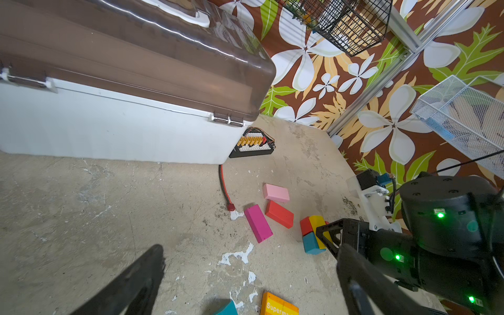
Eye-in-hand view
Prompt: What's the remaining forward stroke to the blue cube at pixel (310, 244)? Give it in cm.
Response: 17.6

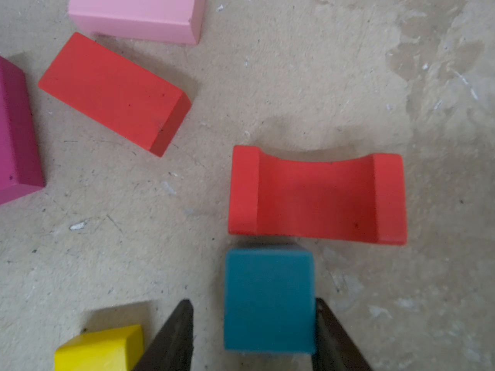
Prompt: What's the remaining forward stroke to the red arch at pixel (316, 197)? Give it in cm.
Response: 2.2

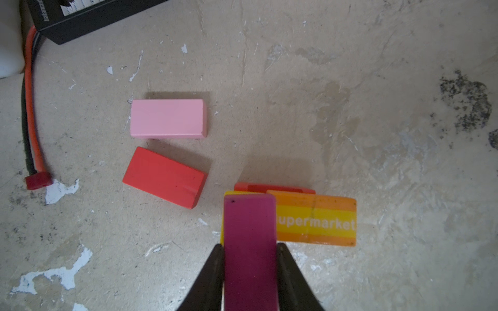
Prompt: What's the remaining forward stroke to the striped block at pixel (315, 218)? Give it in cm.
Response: 2.1

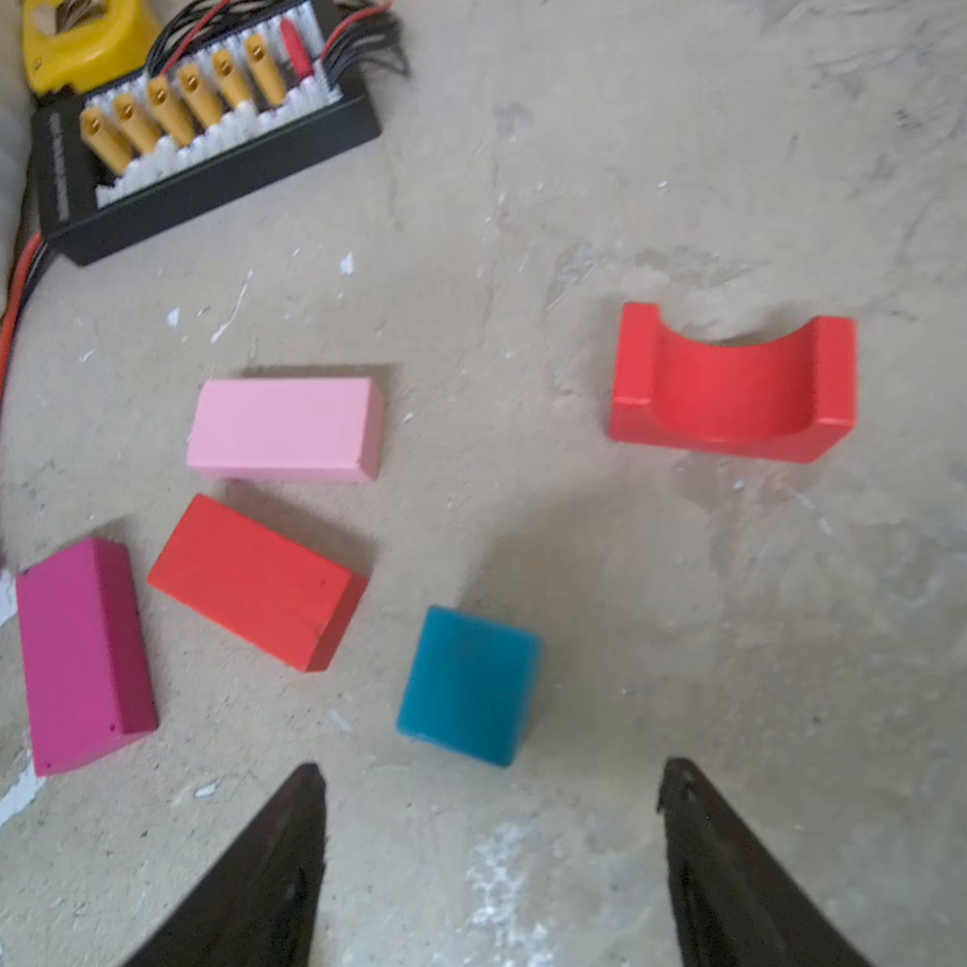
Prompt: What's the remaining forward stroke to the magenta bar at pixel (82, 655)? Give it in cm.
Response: 6.4

